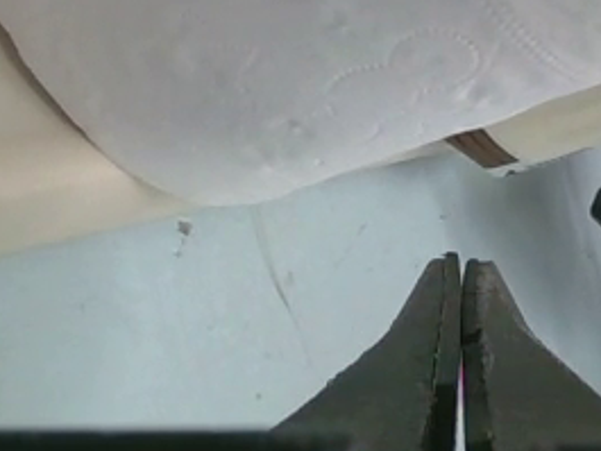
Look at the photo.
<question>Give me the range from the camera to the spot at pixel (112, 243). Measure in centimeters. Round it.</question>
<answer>Estimated at 20 cm.</answer>
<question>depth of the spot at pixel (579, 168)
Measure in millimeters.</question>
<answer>About 435 mm from the camera.</answer>
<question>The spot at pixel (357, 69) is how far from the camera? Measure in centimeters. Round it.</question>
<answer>It's roughly 13 cm from the lens.</answer>
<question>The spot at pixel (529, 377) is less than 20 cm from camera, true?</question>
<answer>yep</answer>
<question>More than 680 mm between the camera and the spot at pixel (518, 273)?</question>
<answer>nope</answer>
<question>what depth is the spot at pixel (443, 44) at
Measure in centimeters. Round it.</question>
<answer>The camera is 12 cm from the spot at pixel (443, 44).</answer>
